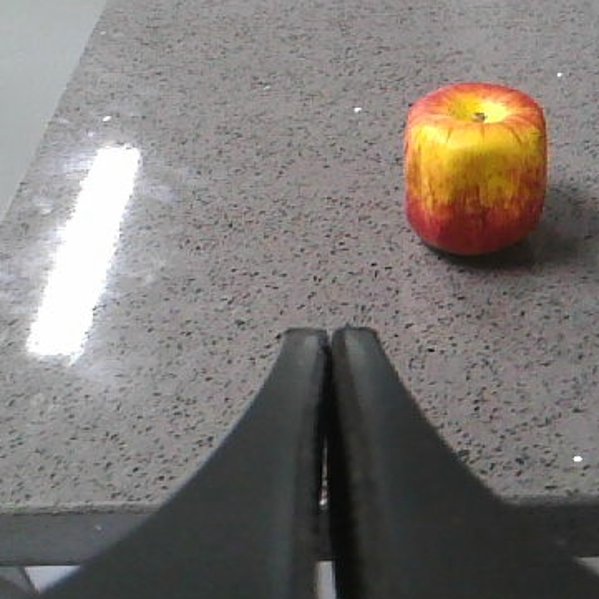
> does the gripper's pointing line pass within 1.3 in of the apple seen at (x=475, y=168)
Nope.
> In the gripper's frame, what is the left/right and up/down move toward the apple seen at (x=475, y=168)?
6.3 cm right and 4.5 cm down.
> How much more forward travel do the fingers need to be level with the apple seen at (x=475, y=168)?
~21.7 cm.
